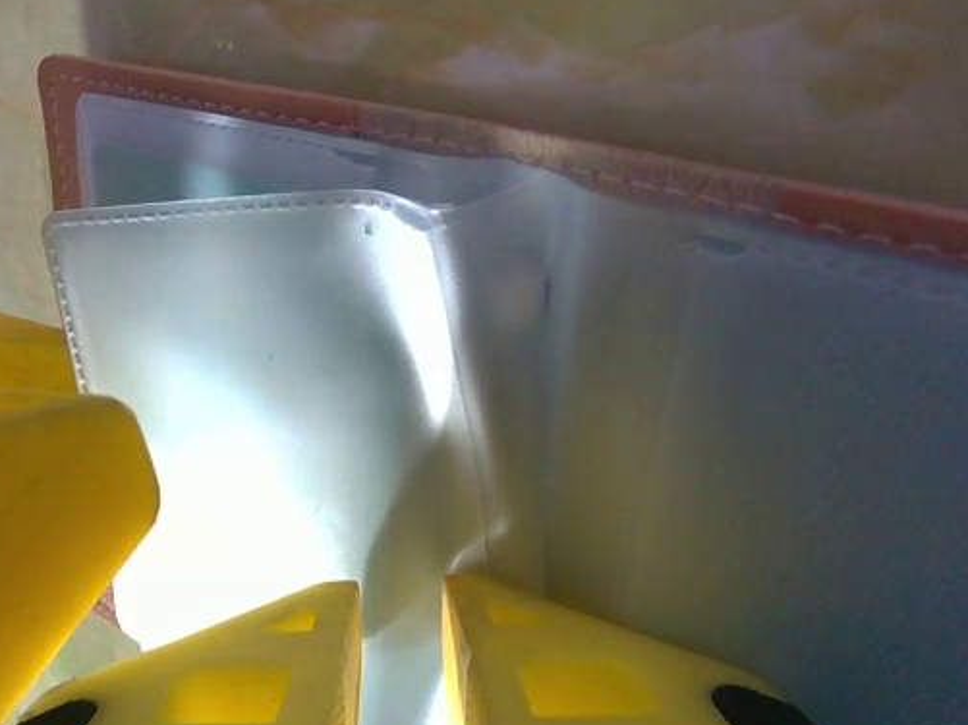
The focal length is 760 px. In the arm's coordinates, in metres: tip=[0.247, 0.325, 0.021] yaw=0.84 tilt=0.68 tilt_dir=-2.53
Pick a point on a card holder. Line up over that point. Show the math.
Card holder: pixel (849, 435)
Going straight down, the gripper lands at: (410, 609)
Gap right in the image ≈ 0.042 m
Gap up in the image ≈ 0.034 m
Image right, in the arm's axes = (cos(yaw), sin(yaw)) = (cos(0.84), sin(0.84)) = (0.667, 0.745)
Image up, in the arm's axes = (-sin(yaw), cos(yaw)) = (-0.745, 0.667)
Move = gap right * image right + gap up * image up = 0.042 * (0.667, 0.745) + 0.034 * (-0.745, 0.667) = (0.003, 0.054) m
New position = tip + move = (0.247, 0.325) + (0.003, 0.054) = (0.250, 0.379) m
Length of the move = sqrt(0.003^2 + 0.054^2) = 0.054 m
Already lined up (within 0.02 m)? 0.054 >= 0.02, so no
